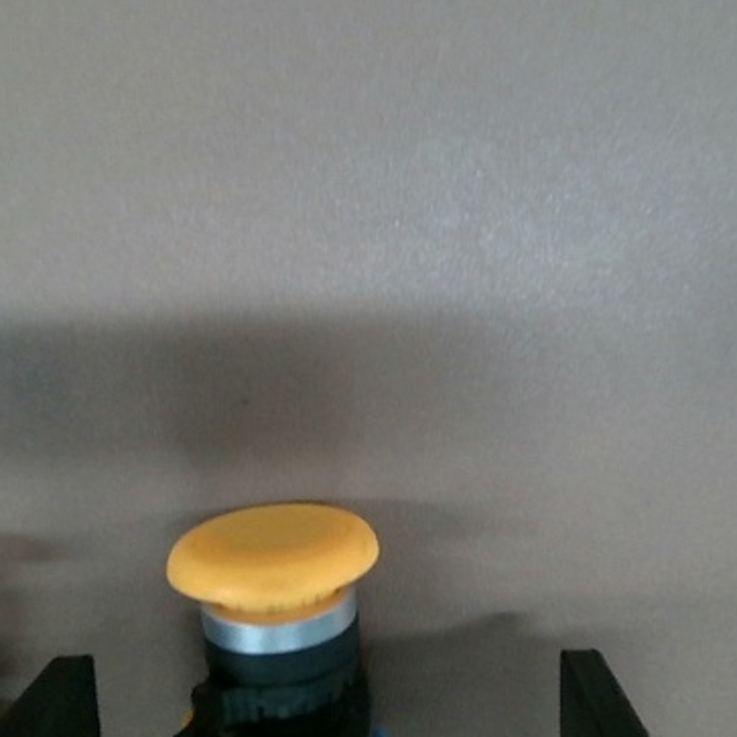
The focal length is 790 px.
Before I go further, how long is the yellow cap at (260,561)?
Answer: 4 centimetres
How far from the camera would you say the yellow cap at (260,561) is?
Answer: 14 centimetres
